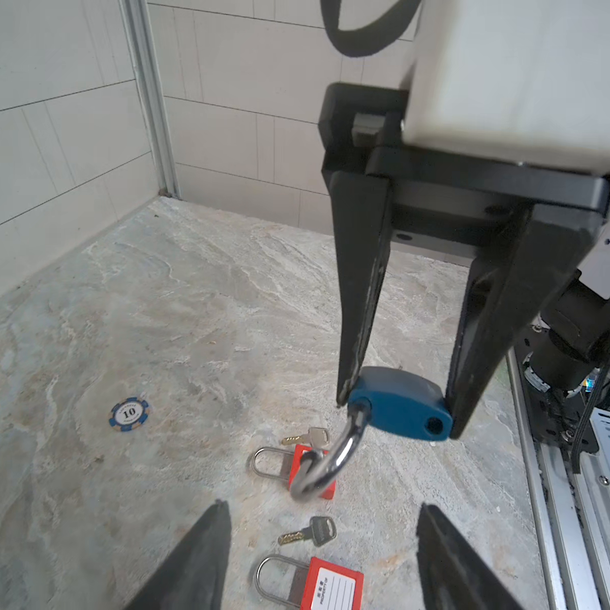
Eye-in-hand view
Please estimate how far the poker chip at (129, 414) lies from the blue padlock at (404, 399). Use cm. Roughly 36.2 cm.
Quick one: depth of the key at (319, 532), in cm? Somewhere near 31.4 cm.
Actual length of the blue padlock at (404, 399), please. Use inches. I'd say 1.4 in.
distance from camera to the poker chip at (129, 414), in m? The depth is 0.381 m.
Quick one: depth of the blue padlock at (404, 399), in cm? Approximately 12.1 cm.
